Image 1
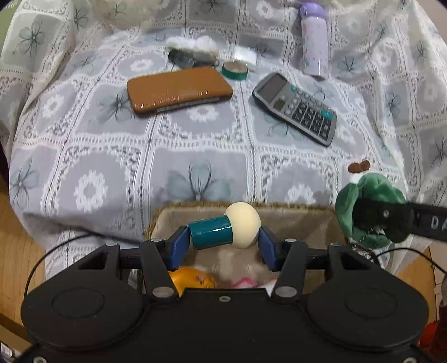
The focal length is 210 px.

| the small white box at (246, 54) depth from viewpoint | 35 cm |
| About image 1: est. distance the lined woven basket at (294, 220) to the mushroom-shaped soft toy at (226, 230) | 13 cm |
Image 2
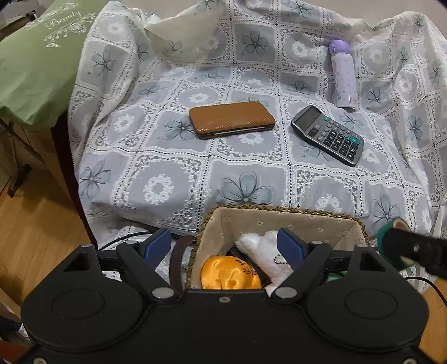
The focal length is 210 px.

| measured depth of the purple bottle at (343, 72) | 41 cm |
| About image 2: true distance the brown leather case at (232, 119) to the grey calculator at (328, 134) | 18 cm |
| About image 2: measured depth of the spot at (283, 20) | 39 cm |
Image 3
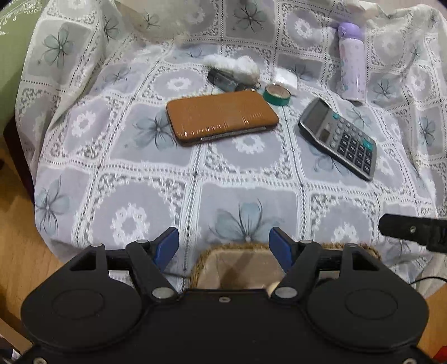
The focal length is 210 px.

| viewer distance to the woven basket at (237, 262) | 19 cm |
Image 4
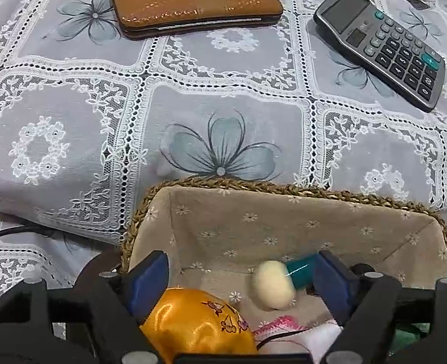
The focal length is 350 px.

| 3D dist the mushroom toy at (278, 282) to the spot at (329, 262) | 13 cm |
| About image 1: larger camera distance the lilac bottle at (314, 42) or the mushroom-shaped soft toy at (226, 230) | the lilac bottle |
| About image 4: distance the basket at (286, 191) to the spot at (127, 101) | 12 cm |
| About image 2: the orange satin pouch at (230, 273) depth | 20 cm |
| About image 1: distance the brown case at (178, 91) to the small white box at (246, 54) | 19 cm |
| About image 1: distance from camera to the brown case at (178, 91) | 26 cm |
